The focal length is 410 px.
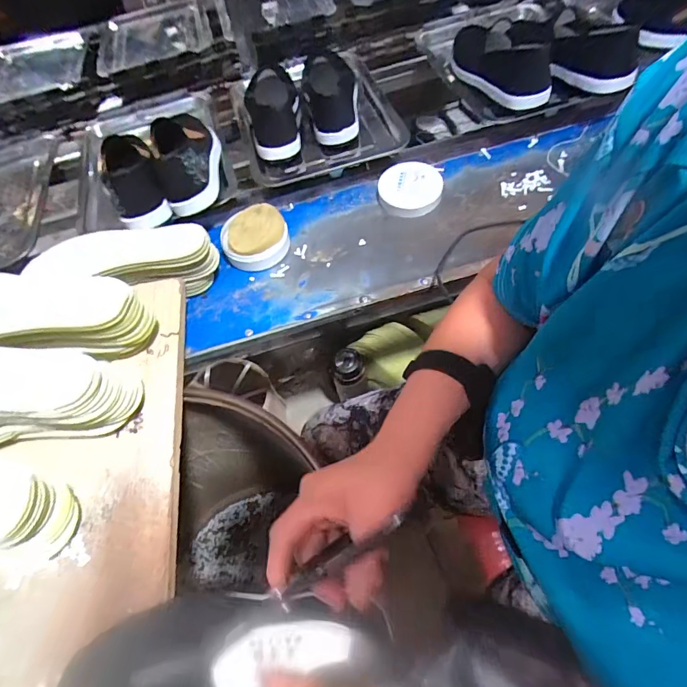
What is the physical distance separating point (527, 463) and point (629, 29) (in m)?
0.708

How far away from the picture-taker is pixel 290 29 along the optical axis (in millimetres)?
1011

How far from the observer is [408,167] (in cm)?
69.1

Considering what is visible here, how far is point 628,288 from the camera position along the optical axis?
204 millimetres

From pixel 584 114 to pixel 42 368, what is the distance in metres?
0.936

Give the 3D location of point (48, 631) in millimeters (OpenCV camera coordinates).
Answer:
(-269, 262, 371)

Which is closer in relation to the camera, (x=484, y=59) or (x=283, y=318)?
(x=283, y=318)

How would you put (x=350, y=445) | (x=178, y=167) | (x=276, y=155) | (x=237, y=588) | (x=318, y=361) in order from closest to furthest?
(x=350, y=445) < (x=178, y=167) < (x=276, y=155) < (x=237, y=588) < (x=318, y=361)

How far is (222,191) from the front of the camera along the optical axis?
0.682 meters

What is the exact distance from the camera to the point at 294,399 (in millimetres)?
1160

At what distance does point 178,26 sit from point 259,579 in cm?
171.0

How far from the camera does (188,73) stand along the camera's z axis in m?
1.044

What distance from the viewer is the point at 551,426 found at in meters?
0.256

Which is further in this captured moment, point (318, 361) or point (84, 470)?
point (318, 361)

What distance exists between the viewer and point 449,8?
3.077 feet

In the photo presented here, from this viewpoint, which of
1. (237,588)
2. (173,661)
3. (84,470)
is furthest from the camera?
(237,588)

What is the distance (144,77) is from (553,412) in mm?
1237

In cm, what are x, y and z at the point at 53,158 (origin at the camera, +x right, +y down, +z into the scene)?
(-60.9, -38.8, 85.5)

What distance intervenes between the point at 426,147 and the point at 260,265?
0.354 meters

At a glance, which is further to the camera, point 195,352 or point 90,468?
point 195,352

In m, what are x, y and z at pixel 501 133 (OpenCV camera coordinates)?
(0.273, -0.361, 0.703)

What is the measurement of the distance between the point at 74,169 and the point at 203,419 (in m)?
0.672

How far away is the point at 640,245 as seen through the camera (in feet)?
0.631
